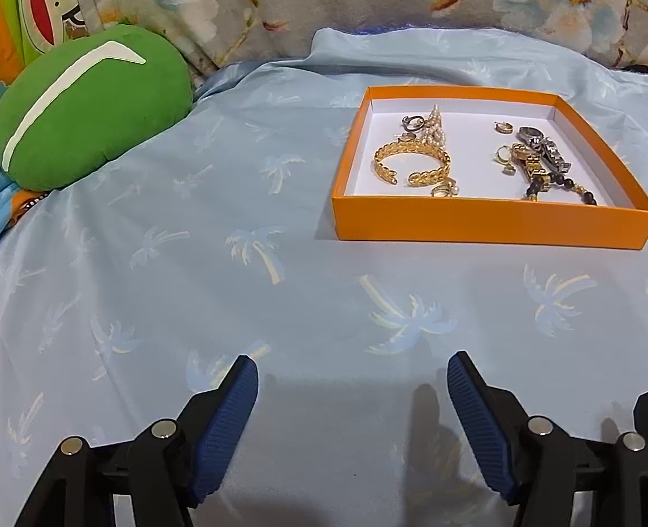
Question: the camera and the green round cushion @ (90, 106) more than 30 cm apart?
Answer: yes

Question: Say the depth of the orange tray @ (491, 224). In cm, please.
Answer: around 17.4 cm

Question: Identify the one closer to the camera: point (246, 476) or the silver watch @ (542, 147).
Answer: point (246, 476)

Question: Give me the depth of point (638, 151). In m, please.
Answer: around 0.220 m

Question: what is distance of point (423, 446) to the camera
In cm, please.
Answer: around 11.5 cm

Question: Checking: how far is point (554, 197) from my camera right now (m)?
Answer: around 0.205 m

